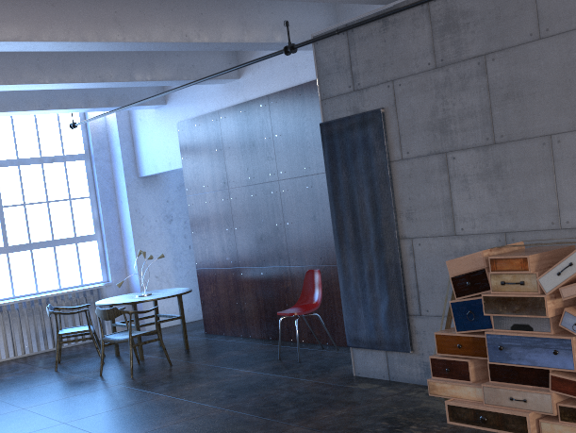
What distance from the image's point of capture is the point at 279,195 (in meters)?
10.6

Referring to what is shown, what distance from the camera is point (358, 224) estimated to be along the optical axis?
7913mm

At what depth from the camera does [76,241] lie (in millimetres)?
13323

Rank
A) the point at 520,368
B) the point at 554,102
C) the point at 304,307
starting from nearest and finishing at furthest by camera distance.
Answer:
the point at 520,368 → the point at 554,102 → the point at 304,307

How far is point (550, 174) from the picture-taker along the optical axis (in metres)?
6.28

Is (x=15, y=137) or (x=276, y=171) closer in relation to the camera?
(x=276, y=171)

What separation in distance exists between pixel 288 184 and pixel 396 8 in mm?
3505

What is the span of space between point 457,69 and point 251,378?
3855mm

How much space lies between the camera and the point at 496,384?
19.5ft

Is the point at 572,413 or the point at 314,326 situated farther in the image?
the point at 314,326

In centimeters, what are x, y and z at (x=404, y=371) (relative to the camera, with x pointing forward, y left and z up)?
(769, -108, -143)

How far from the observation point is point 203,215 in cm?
1204

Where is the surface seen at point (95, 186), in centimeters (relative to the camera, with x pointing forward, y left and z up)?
(1357, 315, 49)

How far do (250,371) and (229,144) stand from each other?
3469 mm

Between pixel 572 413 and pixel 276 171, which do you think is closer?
pixel 572 413

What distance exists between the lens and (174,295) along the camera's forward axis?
1077cm

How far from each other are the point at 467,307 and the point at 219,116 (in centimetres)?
608

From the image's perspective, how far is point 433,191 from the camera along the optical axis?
719cm

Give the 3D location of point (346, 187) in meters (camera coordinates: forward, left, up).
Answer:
(7.99, -0.55, 0.27)

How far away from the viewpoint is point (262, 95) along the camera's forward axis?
1065cm

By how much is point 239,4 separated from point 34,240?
6.07 metres

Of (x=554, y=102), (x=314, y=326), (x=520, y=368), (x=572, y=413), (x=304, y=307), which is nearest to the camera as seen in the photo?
(x=572, y=413)

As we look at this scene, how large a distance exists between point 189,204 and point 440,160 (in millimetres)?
5901
